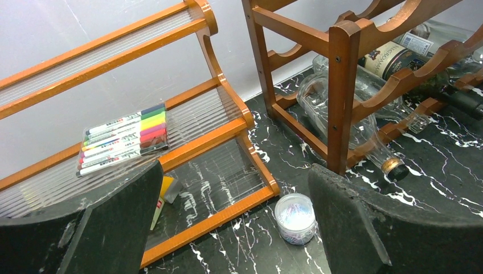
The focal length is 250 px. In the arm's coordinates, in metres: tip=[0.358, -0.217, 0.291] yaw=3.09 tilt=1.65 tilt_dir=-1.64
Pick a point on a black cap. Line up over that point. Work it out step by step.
Black cap: pixel (400, 171)
Where the gripper would land: below the picture
Error right in the picture ≈ 0.192 m
Error up in the picture ≈ 0.121 m
Picture right, in the arm's axes = (cos(yaw), sin(yaw)) = (cos(3.09), sin(3.09)) = (-0.999, 0.052)
Picture up, in the arm's axes = (-sin(yaw), cos(yaw)) = (-0.052, -0.999)
Move = error right × picture right + error up × picture up = 0.192 × (-0.999, 0.052) + 0.121 × (-0.052, -0.999) = (-0.198, -0.111) m
New position = tip + move = (0.358, -0.217) + (-0.198, -0.111) = (0.160, -0.328) m
Length of the move = √((-0.198)² + (-0.111)²) = 0.227 m
Lined up to begin with (within 0.02 m)? 0.227 ≥ 0.02, so no
